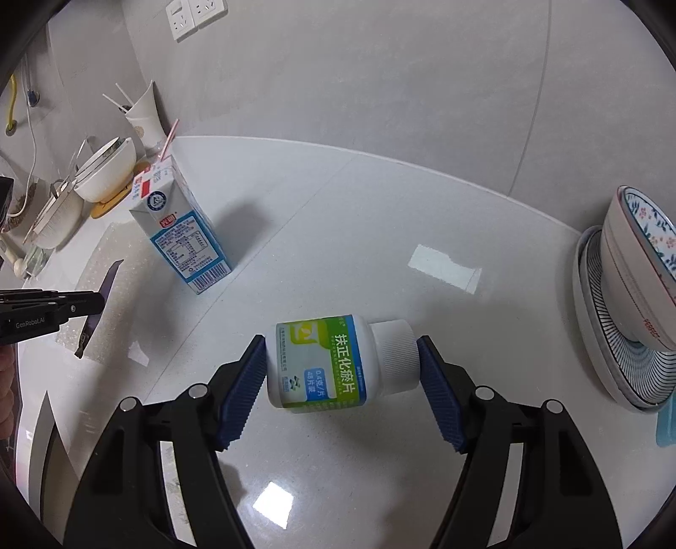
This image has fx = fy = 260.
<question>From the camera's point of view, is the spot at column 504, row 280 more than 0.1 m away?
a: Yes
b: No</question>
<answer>a</answer>
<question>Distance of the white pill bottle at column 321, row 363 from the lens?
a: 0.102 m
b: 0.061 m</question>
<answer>a</answer>
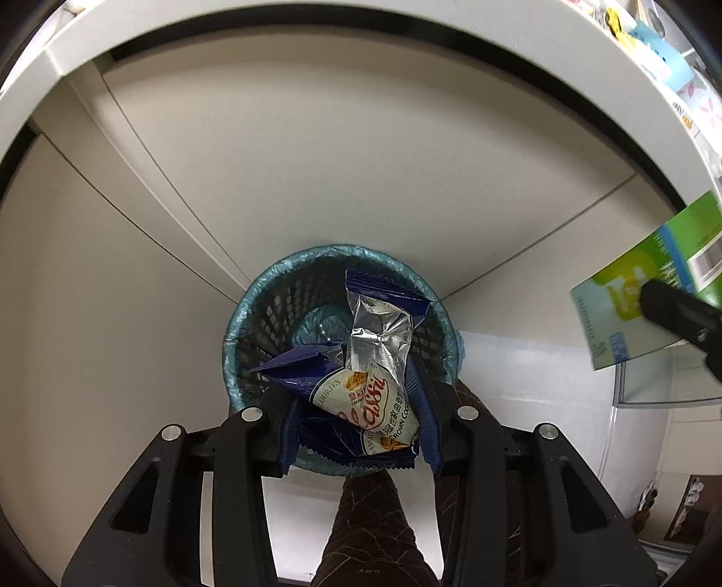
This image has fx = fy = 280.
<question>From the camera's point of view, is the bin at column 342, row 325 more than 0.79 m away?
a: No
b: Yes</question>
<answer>a</answer>
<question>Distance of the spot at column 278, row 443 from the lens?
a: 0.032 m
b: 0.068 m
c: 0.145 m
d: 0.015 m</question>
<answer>b</answer>
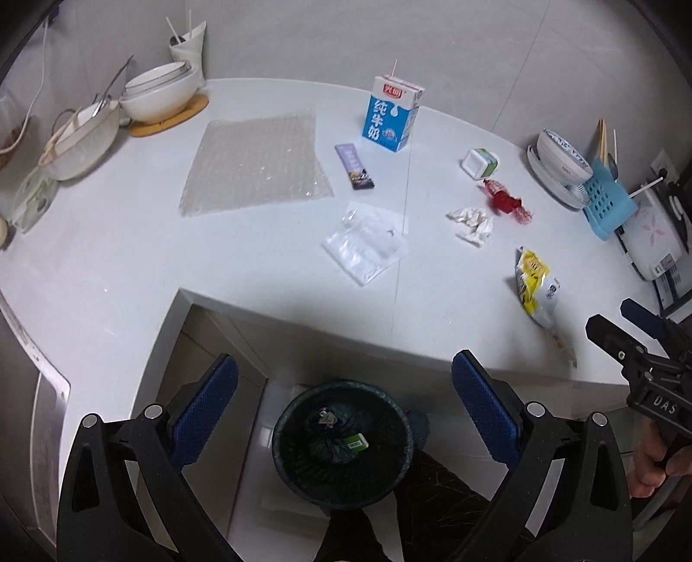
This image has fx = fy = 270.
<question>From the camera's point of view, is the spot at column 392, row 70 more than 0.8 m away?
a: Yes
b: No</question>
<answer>b</answer>
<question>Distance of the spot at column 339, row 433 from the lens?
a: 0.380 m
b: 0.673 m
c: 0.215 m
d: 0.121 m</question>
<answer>b</answer>
